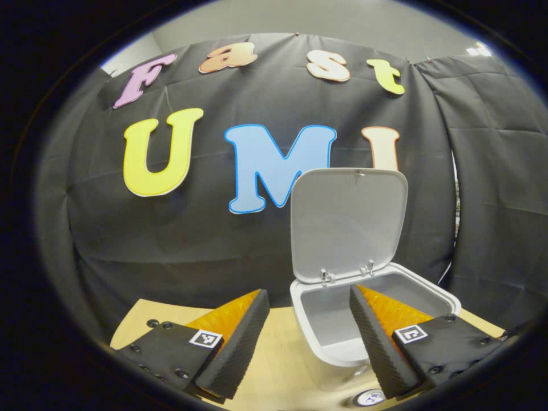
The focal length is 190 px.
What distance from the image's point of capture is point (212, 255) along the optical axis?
594 millimetres

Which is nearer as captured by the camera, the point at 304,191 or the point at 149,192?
the point at 304,191

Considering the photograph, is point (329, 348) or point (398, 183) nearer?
point (398, 183)

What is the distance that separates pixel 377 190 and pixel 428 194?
1.785 ft

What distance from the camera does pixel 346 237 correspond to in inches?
10.78

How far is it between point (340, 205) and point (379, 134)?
1.756ft

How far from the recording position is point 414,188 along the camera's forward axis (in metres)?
0.574

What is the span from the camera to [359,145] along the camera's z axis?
0.617m

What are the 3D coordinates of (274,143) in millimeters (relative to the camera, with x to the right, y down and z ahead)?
(-5, -238, 589)

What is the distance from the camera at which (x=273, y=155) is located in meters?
0.591

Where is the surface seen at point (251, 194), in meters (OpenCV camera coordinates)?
(-0.074, -0.041, 0.592)

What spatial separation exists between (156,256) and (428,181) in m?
1.122

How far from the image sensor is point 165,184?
554mm

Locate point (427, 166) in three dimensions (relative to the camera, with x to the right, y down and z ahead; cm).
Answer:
(61.7, -19.3, 53.5)

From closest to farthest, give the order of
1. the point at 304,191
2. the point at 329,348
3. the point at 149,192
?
the point at 304,191
the point at 329,348
the point at 149,192

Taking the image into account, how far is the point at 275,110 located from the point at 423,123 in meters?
0.626

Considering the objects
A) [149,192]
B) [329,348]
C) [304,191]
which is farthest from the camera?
[149,192]

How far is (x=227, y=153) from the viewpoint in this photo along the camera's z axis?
577mm

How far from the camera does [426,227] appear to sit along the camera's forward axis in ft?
1.824

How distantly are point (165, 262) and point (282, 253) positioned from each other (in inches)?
17.88

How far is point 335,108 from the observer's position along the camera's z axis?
0.606 m

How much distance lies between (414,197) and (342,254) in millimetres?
549

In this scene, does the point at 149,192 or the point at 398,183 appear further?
the point at 149,192
